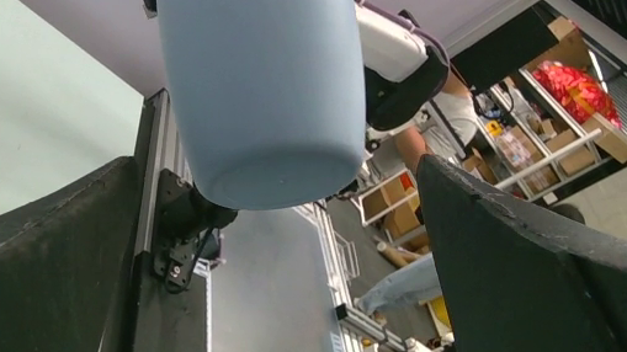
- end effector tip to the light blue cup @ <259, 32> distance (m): 0.04
